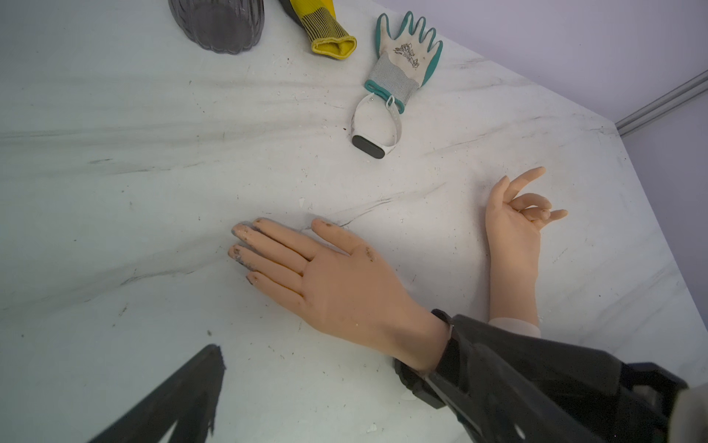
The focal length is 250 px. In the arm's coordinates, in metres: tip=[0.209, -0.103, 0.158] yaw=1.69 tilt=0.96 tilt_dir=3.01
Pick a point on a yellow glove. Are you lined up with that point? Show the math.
Yellow glove: at (330, 40)
Spot straight below the gripper: (293, 351)
Error right in the picture ≈ 0.011 m
Error up in the picture ≈ 0.357 m
Picture right, in the arm's axes = (cos(yaw), sin(yaw)) = (cos(1.69), sin(1.69)) = (-0.119, 0.993)
Picture up, in the arm's axes = (-sin(yaw), cos(yaw)) = (-0.993, -0.119)
Move = error right × picture right + error up × picture up = 0.011 × (-0.119, 0.993) + 0.357 × (-0.993, -0.119) = (-0.356, -0.032) m
Goal = tip + move = (0.209, -0.103) + (-0.356, -0.032) = (-0.147, -0.135) m
Distance to move = √((-0.356)² + (-0.032)²) = 0.357 m
Lined up (within 0.02 m)? 0.357 ≥ 0.02, so no
